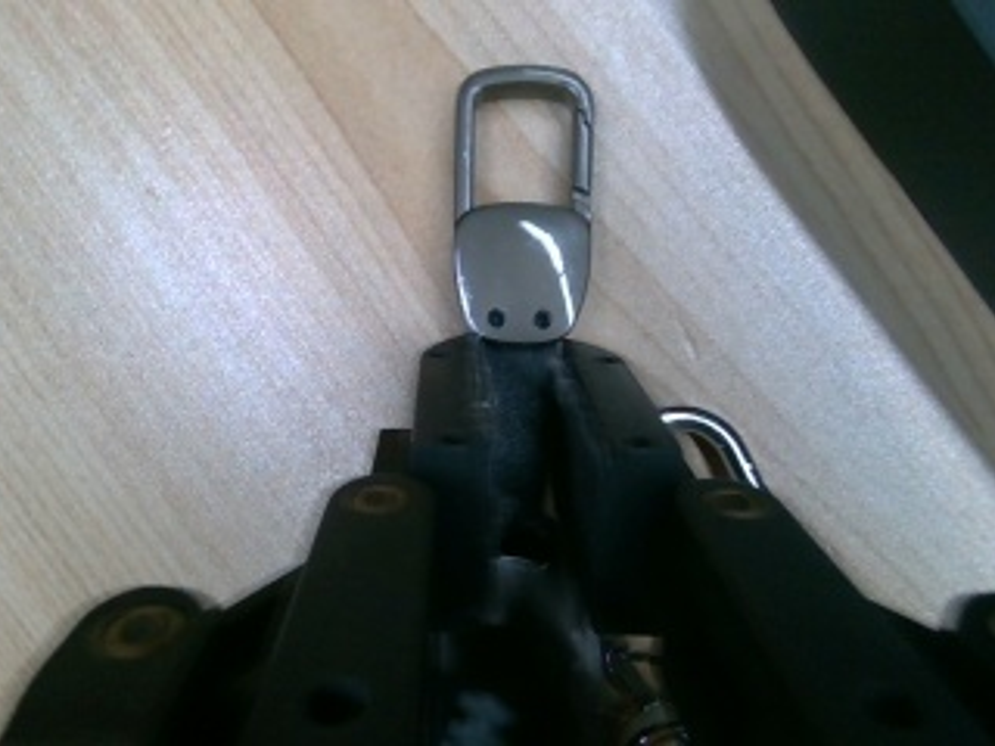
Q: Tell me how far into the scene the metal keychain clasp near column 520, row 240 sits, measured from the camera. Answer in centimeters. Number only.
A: 8.7
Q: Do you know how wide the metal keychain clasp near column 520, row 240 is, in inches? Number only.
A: 0.8
